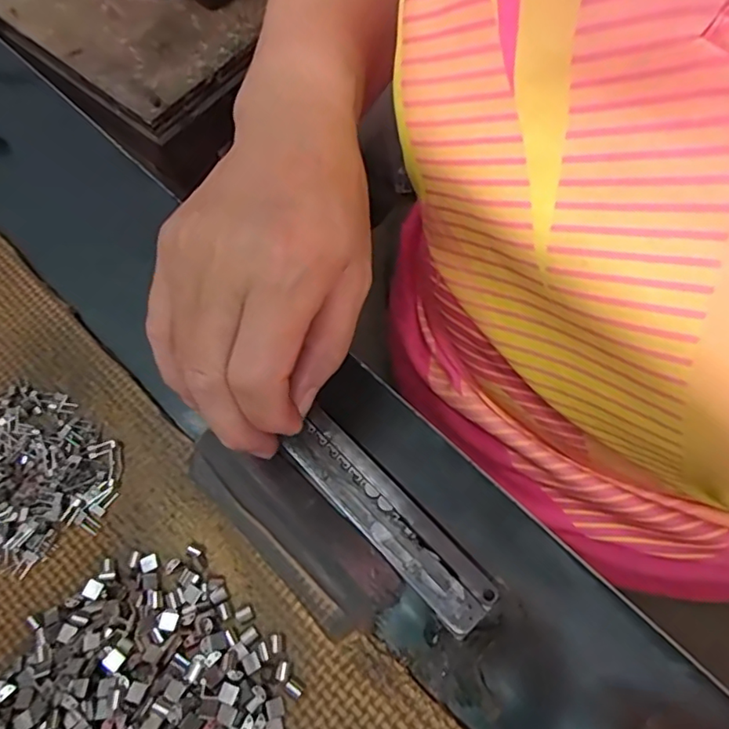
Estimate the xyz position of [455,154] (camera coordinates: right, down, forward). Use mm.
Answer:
(32, -73, 199)

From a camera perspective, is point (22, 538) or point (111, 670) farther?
point (22, 538)

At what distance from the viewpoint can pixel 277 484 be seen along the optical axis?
0.812 ft

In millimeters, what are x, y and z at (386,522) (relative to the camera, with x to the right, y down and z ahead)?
(8, 59, 216)

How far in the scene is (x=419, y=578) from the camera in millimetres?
208

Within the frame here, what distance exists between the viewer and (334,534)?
23.7 cm

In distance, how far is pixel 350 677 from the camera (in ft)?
0.704

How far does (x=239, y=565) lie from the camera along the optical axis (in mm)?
238

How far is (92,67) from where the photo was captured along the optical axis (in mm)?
422

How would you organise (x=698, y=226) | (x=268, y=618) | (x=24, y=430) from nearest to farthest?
(x=698, y=226) → (x=268, y=618) → (x=24, y=430)

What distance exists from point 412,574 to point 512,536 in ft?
0.165

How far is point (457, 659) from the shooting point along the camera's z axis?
0.721ft

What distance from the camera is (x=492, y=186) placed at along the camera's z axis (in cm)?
19.3

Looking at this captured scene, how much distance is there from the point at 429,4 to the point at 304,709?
0.829 ft

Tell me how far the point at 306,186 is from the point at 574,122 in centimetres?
9.1

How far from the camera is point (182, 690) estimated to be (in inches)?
8.31

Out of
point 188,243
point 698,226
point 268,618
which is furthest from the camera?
point 268,618

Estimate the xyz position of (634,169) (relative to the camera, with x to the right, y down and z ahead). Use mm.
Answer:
(76, -55, 161)

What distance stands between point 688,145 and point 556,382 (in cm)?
9.6

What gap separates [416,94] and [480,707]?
0.224 metres

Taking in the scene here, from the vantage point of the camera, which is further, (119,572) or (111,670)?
(119,572)

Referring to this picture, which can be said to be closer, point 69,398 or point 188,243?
point 188,243

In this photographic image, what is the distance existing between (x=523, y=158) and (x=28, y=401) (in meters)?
0.246
